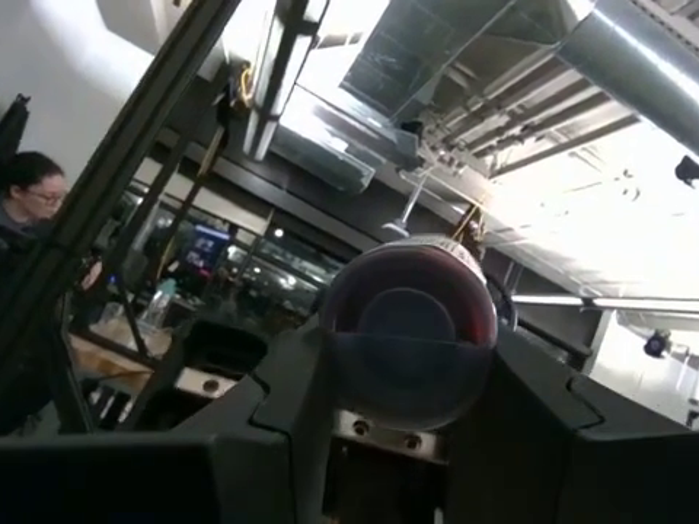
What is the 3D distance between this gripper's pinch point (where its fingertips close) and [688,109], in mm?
1910

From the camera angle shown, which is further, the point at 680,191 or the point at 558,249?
the point at 558,249

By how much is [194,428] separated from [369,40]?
228.8cm

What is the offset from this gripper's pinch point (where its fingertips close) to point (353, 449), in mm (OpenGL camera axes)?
(-12, -51, -65)

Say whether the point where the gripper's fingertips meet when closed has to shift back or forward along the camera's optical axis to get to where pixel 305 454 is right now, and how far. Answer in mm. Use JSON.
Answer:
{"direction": "back", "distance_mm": 37}

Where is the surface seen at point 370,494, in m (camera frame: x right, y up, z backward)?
(0.008, -0.085, -0.174)

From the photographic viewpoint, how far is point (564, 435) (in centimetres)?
6.0

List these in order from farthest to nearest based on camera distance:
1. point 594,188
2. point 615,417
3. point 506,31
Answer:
point 594,188, point 506,31, point 615,417

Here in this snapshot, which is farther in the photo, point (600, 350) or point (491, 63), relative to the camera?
point (600, 350)

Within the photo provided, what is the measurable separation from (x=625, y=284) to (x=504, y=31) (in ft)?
7.16

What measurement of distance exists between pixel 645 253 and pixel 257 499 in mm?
3220

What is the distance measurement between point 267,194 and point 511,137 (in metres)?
1.92

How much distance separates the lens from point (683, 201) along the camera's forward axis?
2248 millimetres

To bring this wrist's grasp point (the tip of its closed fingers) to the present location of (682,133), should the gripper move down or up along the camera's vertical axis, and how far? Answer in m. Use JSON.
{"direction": "up", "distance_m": 0.474}

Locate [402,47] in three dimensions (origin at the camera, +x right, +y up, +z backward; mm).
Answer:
(230, 928, -2028)

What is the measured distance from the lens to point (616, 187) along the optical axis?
2.42m

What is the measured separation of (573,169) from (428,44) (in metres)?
1.09

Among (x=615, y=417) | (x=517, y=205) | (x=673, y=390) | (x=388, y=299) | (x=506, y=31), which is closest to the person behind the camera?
(x=615, y=417)

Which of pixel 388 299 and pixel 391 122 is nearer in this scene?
pixel 388 299

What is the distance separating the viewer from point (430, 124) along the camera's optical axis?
9.150ft

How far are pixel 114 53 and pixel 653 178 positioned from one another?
11.313 feet

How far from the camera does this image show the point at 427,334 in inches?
3.34

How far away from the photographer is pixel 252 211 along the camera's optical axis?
3676 mm

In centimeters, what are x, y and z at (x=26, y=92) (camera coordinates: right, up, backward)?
(-196.3, 103.4, -290.0)

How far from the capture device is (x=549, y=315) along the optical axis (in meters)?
3.76

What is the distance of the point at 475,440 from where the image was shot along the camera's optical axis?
92 millimetres

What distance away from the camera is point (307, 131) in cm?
318.4
